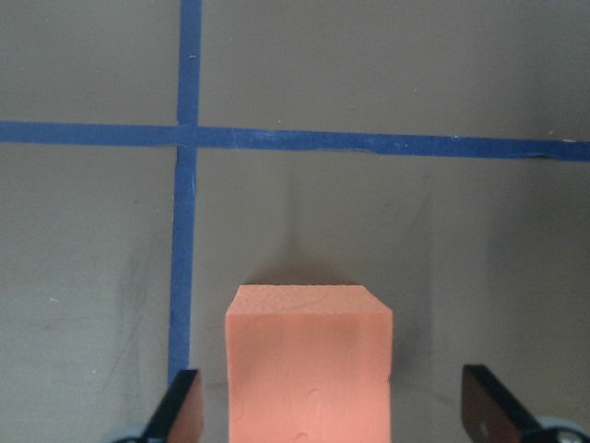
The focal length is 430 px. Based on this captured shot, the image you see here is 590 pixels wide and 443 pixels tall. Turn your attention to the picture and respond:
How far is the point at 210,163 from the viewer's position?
20.4 centimetres

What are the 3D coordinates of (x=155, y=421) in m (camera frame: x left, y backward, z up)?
(0.037, -0.113, -0.052)

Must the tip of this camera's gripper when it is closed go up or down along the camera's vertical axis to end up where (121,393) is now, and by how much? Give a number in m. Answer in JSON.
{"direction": "down", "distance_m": 0.024}

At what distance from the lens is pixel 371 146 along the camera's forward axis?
206 mm

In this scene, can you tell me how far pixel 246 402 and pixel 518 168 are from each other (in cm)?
16.6

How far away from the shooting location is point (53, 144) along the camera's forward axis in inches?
7.93

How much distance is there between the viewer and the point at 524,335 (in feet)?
0.69

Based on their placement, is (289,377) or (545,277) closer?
(289,377)

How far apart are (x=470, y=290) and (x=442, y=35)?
0.12 metres

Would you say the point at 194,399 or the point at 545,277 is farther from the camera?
the point at 545,277

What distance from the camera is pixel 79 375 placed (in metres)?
0.20

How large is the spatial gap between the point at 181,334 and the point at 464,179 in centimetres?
15.6

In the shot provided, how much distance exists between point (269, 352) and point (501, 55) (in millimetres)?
177

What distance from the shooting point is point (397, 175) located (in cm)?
20.7

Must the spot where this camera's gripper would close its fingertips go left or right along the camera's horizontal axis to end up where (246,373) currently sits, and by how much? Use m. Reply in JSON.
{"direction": "left", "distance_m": 0.029}

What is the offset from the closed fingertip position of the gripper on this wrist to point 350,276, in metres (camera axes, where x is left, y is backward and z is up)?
(-0.014, -0.047, 0.032)

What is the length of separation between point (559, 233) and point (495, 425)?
12.7 cm

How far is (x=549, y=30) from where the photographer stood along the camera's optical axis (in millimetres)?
208

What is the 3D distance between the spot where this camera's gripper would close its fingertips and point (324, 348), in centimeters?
2.0

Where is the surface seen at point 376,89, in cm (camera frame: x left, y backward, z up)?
(-3.9, -20.6, 6.4)

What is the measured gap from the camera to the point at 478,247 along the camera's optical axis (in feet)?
0.69

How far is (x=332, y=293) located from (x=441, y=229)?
66 millimetres

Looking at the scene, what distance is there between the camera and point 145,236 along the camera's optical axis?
0.20 metres

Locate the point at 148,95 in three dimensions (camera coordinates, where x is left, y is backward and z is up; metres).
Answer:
(0.070, -0.202, 0.060)
